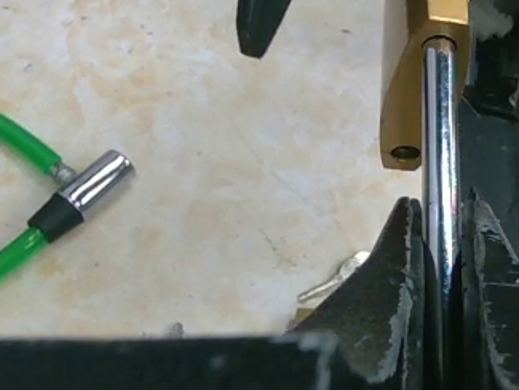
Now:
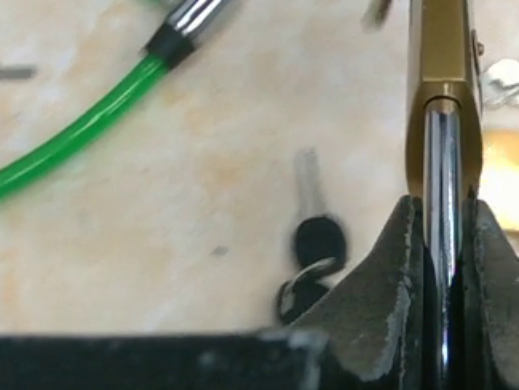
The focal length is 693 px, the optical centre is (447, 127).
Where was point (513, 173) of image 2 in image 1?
hidden
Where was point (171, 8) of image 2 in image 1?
[64, 183]
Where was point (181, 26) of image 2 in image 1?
[74, 198]
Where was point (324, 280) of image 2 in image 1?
out of view
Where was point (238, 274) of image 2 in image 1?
out of view
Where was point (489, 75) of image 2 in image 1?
[351, 263]
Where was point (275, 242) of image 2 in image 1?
out of view
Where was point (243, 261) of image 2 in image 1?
out of view
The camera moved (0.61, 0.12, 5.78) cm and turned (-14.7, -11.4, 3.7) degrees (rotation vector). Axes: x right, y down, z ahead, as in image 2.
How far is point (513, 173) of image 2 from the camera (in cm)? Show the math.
Match in image 1: hidden, so can't triangulate
Depth ≈ 33.1 cm
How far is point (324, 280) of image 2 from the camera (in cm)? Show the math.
Match in image 1: out of view, so can't triangulate
Depth ≈ 31.2 cm
